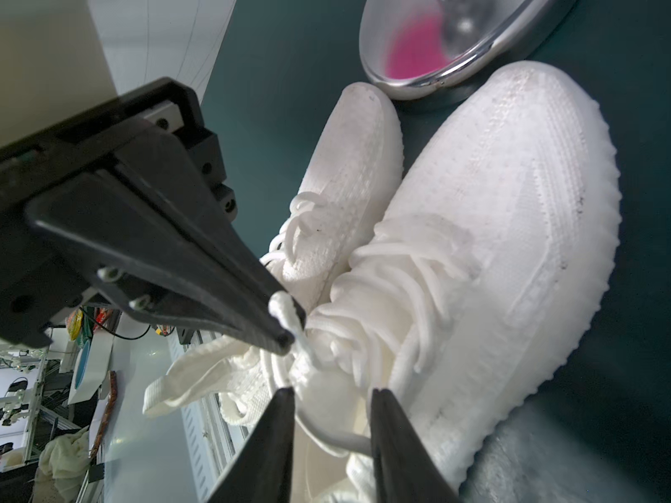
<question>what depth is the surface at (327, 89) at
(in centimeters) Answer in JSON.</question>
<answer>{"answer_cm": 28.5}</answer>
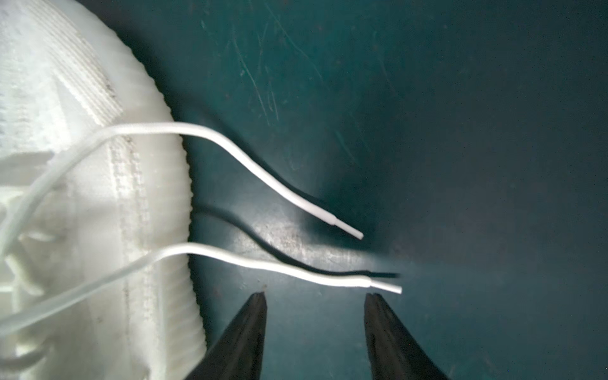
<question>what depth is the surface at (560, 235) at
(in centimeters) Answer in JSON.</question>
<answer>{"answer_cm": 11.8}</answer>
